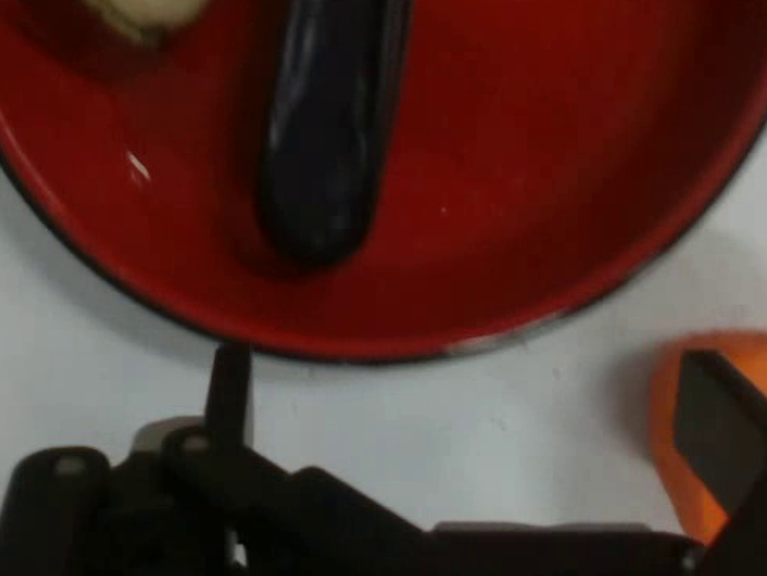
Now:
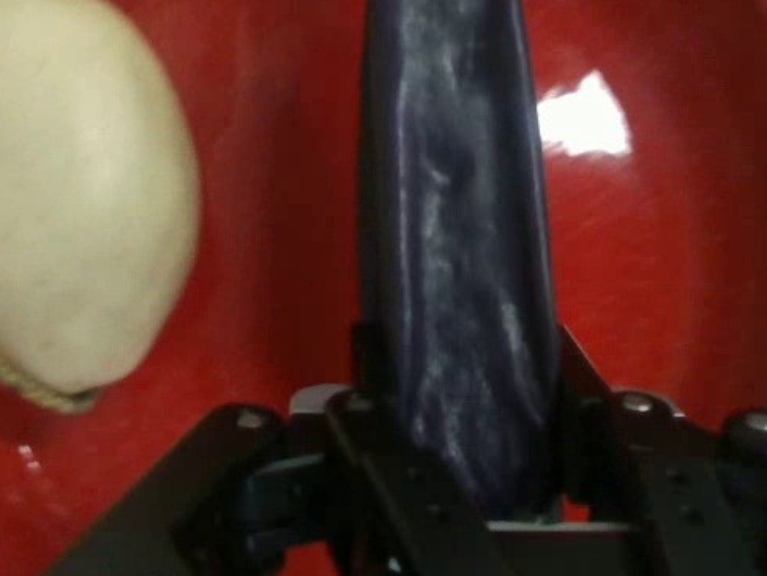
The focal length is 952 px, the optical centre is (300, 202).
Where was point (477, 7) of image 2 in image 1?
out of view
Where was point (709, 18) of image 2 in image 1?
out of view
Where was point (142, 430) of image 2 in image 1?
[196, 89]
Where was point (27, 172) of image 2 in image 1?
out of view
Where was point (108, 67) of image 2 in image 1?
out of view
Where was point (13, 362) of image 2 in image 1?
out of view
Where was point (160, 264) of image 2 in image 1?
out of view
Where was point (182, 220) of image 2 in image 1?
out of view
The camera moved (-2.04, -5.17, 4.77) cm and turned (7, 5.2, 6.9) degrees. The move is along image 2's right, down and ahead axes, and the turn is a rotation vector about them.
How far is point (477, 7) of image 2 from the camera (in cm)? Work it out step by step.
Match in image 1: out of view, so can't triangulate
Depth: about 16.6 cm
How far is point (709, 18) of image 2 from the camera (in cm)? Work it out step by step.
Match in image 1: out of view, so can't triangulate
Depth: about 23.7 cm
